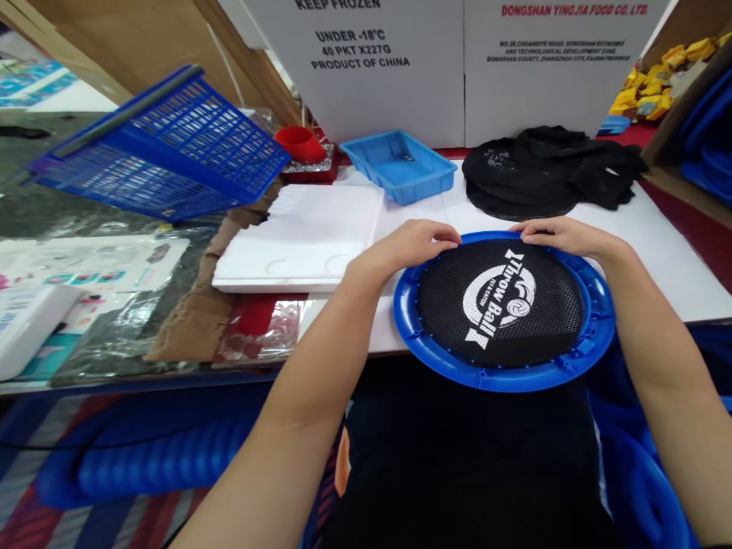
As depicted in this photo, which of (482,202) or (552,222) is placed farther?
(482,202)

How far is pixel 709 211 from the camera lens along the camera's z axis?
9.64 inches

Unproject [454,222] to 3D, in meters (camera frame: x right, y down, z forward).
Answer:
(0.147, -0.121, 0.408)

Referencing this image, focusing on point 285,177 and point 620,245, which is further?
point 285,177

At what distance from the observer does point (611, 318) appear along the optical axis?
0.232 meters

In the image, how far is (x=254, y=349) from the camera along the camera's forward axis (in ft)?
1.315

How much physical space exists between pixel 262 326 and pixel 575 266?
0.449 meters

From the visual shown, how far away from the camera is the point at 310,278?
0.381 meters

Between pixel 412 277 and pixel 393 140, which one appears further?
pixel 393 140

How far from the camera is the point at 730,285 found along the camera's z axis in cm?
18.9

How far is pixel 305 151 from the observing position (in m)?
0.563

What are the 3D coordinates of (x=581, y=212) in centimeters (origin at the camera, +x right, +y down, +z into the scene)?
(37.6, -15.5, 34.1)

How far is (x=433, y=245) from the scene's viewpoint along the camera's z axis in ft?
1.047

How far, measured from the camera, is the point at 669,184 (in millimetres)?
293

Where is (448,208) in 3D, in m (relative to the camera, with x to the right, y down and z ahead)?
(0.142, -0.159, 0.430)

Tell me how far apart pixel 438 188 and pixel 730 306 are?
0.536m

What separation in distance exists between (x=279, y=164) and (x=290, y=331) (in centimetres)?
32.3

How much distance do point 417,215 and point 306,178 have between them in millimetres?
244

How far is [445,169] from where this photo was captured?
417 millimetres

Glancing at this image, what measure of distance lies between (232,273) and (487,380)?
36.7cm

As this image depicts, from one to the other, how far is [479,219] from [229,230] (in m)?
0.367
